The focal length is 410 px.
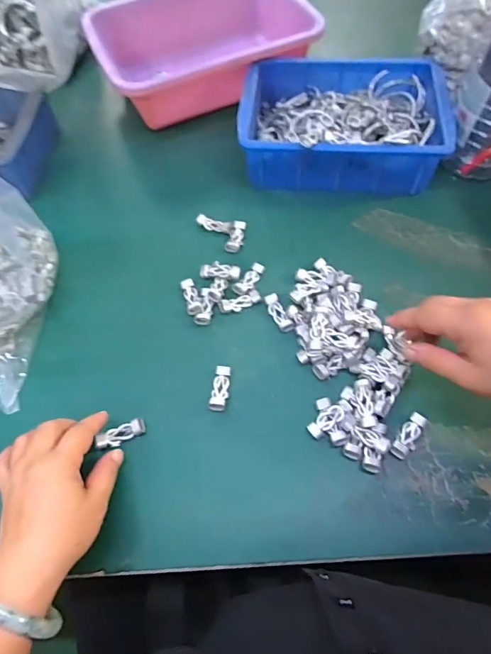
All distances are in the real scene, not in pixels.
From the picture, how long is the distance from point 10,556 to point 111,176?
0.45 m

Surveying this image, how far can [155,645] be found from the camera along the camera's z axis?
0.34 metres

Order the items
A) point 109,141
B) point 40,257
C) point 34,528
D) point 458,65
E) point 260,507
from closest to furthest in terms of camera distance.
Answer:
point 34,528 < point 260,507 < point 40,257 < point 458,65 < point 109,141

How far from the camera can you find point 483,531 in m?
0.33

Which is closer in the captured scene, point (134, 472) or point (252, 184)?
point (134, 472)

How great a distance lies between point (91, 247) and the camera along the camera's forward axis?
0.48 metres

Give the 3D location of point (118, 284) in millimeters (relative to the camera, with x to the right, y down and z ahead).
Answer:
(-141, -48, 454)

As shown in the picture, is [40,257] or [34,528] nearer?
[34,528]

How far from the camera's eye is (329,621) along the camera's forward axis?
0.22 meters

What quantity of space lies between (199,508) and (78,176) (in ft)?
1.49

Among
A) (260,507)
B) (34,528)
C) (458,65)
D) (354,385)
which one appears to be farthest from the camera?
(458,65)

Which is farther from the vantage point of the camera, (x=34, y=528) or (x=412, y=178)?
(x=412, y=178)

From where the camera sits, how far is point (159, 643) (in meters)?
0.34

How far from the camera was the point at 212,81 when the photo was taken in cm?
53.2

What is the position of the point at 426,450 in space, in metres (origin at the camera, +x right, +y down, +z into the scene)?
(0.161, 0.110, 0.363)

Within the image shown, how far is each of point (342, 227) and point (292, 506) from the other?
31.8 centimetres

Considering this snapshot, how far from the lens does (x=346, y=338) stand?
1.309ft

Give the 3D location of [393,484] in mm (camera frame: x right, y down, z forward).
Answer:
(127, 136, 350)

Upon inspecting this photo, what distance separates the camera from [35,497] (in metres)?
0.29

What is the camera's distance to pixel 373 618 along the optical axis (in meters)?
0.23

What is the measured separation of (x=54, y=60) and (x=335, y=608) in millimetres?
673

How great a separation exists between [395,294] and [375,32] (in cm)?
68.3

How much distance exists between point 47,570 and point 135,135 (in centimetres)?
55.6
